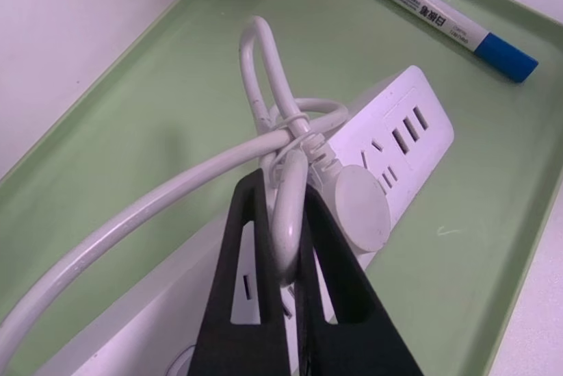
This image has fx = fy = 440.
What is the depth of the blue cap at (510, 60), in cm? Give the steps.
Physical span ≈ 3.8 cm
Endpoints: (481, 41), (529, 74)
Span in pixels = √((529 − 481)² + (74 − 41)²) = 58 px
Distance = focal length × physical span ÷ span in pixels = 440 × 3.8 ÷ 58 = 28.8 cm
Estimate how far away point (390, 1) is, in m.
0.322
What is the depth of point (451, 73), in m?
0.299
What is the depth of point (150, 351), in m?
0.158
